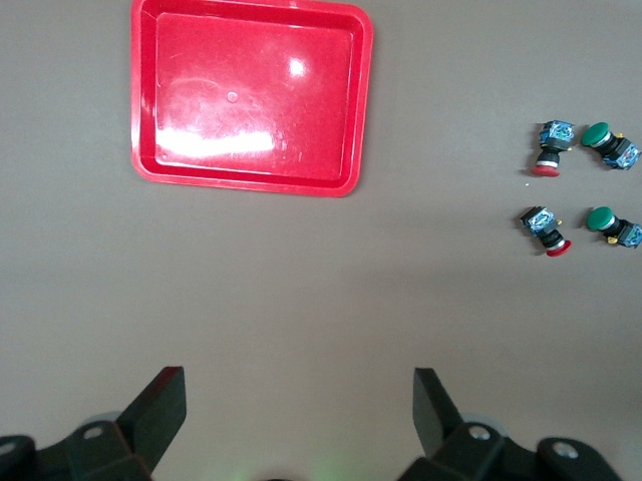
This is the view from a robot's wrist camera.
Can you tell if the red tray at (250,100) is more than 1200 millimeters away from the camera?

no

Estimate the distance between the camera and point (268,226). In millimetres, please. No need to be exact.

613

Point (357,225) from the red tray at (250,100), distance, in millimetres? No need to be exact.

249

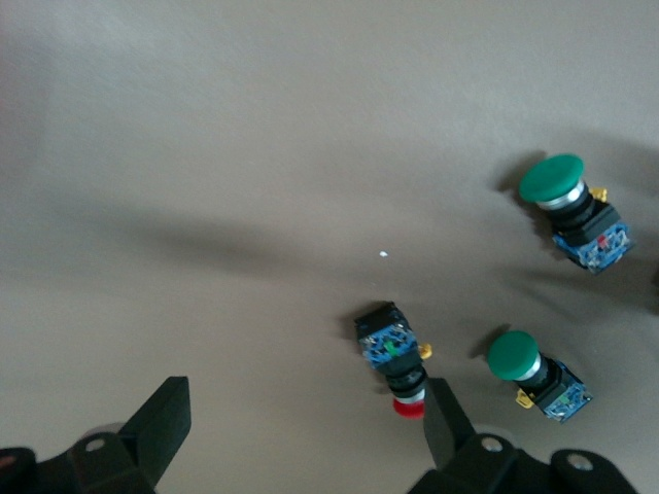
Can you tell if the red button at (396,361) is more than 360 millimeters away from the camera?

no

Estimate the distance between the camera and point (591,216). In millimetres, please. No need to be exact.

249

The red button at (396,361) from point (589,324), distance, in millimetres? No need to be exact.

163

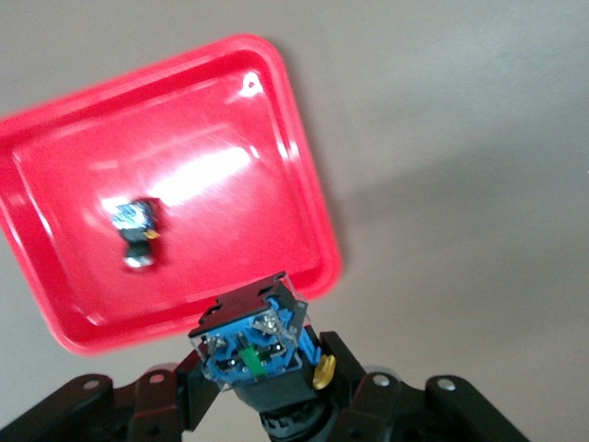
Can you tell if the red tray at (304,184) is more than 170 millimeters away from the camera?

yes

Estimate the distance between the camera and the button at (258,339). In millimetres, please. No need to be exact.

118

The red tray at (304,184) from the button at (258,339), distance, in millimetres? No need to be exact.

242

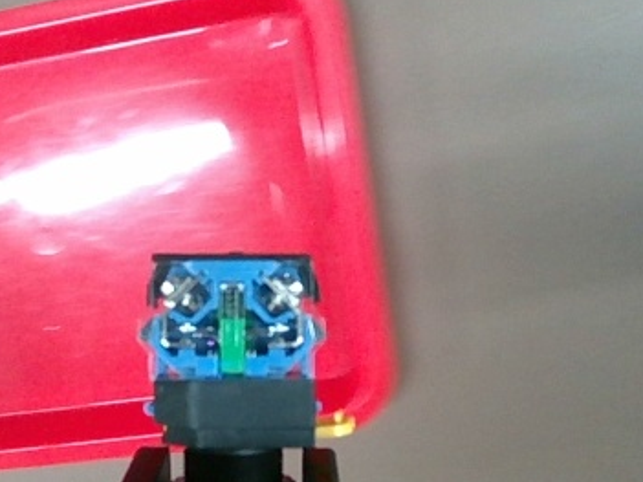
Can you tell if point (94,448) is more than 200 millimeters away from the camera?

yes

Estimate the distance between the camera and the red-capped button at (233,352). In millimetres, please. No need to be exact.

131

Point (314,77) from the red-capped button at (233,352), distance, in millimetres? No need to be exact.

292

